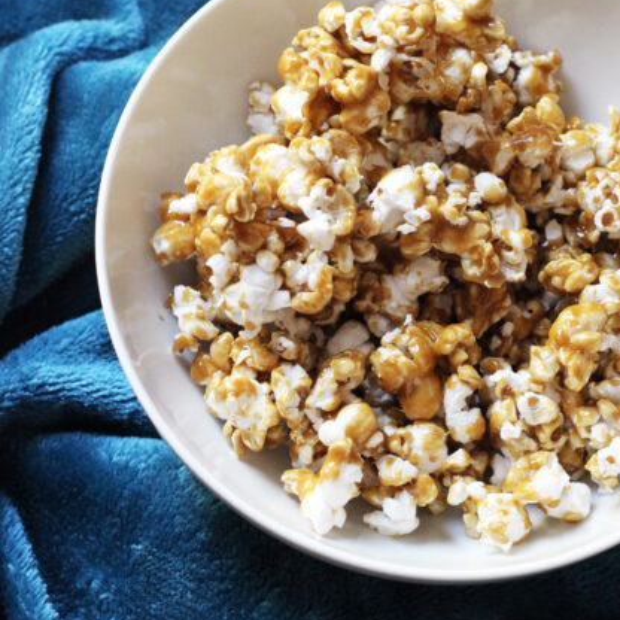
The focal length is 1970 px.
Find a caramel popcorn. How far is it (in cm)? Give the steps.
Location: (434, 274)
Opposite edges: (264, 82), (613, 489)
Span in the image = sqrt((613 - 264)^2 + (489 - 82)^2) = 536 px
Physical span: about 18.0 cm
Depth = focal length * physical span / span in the image = 1970 * 18.0 / 536 = 66.2 cm
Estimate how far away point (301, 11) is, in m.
0.709
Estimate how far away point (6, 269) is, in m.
0.748
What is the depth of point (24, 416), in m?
0.748
